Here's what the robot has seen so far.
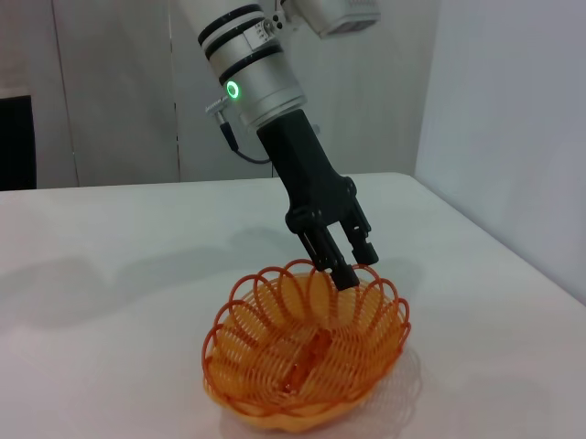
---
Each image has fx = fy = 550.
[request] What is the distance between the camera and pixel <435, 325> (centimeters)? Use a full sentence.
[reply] The photo places pixel <435, 325> at a depth of 52.6 centimeters.
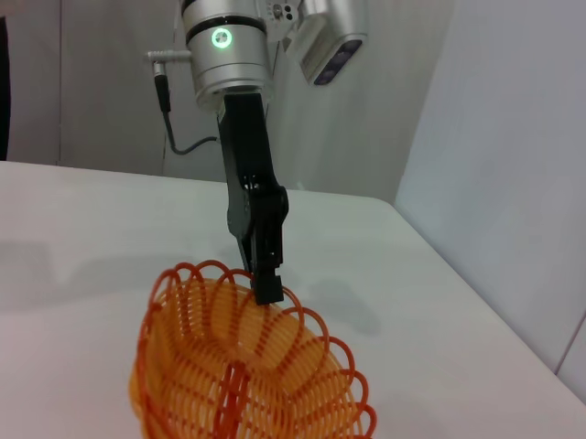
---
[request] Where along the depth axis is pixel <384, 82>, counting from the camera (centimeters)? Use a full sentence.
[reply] From where the picture was taken, pixel <384, 82> is about 118.9 centimeters away.
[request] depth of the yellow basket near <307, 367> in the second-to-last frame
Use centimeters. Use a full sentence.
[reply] The distance between the lens and the yellow basket near <307, 367> in the second-to-last frame is 42.2 centimeters.
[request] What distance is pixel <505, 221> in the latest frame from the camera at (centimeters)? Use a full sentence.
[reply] Pixel <505, 221> in the latest frame appears at a camera distance of 67.2 centimeters.
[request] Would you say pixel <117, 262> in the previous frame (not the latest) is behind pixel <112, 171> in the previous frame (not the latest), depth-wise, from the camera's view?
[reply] No
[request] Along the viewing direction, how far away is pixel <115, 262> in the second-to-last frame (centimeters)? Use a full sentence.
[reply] The camera sees pixel <115, 262> in the second-to-last frame at a depth of 58.3 centimeters.
